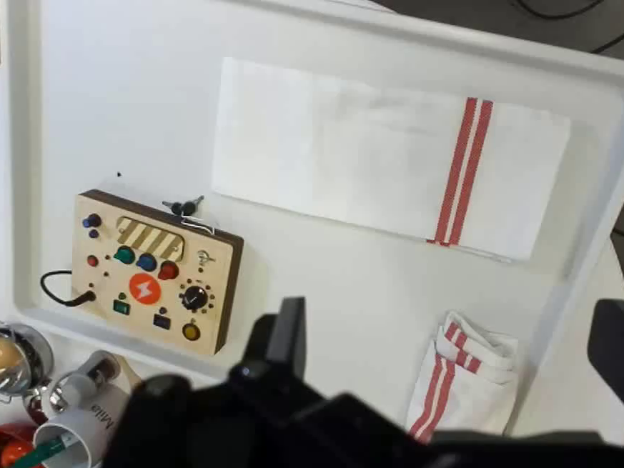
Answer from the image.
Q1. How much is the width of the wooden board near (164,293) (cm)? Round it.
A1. 20cm

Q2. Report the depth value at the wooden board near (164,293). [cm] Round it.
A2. 60cm

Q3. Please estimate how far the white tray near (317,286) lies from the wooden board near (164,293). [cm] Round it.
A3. 18cm

